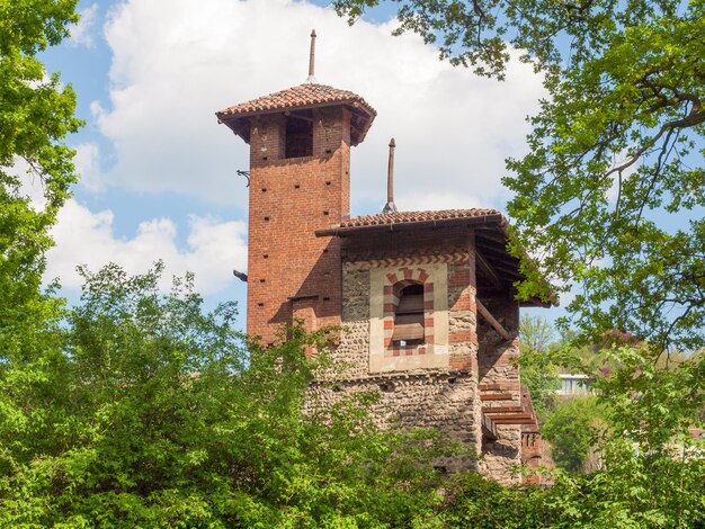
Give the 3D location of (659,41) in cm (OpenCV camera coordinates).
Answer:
(347, -252, 1147)

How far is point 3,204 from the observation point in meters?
15.3

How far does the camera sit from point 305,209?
20.7 meters

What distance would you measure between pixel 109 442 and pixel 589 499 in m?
5.60

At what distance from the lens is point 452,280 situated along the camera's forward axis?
1939 centimetres

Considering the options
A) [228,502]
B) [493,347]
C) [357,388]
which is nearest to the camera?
[228,502]

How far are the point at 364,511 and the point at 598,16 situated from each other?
7052 mm

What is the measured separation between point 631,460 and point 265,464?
4459mm

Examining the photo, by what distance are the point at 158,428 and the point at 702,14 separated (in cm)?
812

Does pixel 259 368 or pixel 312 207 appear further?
pixel 312 207

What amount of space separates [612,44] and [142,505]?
24.8 ft

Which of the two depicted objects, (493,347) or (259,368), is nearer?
(259,368)

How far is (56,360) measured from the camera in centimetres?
1216

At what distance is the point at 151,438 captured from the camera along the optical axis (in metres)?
12.1

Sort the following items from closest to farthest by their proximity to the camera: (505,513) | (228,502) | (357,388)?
(228,502) < (505,513) < (357,388)

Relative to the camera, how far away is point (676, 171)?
45.7ft

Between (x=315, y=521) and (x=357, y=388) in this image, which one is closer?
(x=315, y=521)

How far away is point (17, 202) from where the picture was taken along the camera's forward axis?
51.8 feet

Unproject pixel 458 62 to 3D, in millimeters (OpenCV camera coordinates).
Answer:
(1499, -2847, 14305)

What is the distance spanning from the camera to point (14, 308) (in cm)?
1461

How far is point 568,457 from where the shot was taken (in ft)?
156

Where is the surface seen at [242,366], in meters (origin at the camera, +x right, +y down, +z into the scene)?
(-1.42, 1.31, 13.09)

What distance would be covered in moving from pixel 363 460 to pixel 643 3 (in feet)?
23.2
